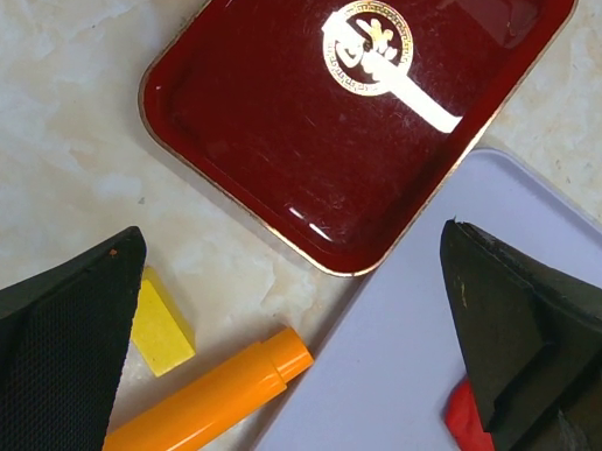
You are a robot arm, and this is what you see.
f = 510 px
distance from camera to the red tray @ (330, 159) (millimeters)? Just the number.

300

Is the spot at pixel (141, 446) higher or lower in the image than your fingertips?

lower

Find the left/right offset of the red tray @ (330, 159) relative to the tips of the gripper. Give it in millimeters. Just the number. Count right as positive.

18

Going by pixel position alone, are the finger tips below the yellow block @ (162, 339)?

no

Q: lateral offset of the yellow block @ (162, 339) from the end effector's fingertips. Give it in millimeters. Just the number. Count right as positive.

-73

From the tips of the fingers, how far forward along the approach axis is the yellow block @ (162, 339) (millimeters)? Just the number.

22

